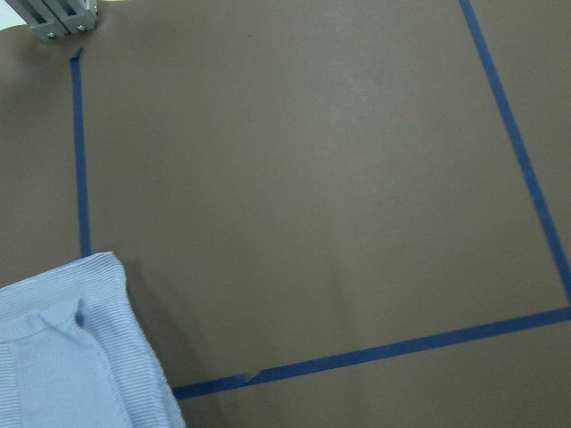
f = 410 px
Kindly provide the distance between the spot at pixel x=260, y=241 and the spot at pixel x=123, y=300. I need it in centimetres.
Close to 12.7 cm.
If I'm looking through this camera, how far away is the spot at pixel x=470, y=106 in centimetres?
Roughly 37.7 cm from the viewpoint.
If I'm looking through this camera, how far away is the spot at pixel x=434, y=384 in centimetres?
It's roughly 31.8 cm from the lens.
How far does the spot at pixel x=26, y=176 sit from the spot at pixel x=312, y=385 in centimetres?
Somewhere around 33.4 cm.
Next, the distance between the spot at pixel x=121, y=88 and the spot at pixel x=434, y=384. I need it in centimetres.
approx 39.6 cm
Distance of the spot at pixel x=123, y=300 from the lens in centimetres?
35.3 cm or so.
From the camera's point of view, which is nearer: the spot at pixel x=312, y=385 or the spot at pixel x=121, y=88?
The spot at pixel x=312, y=385 sits closer.
Where along the depth axis is the spot at pixel x=260, y=241, counting from the camera in centimetres?
It's about 36.3 cm away.
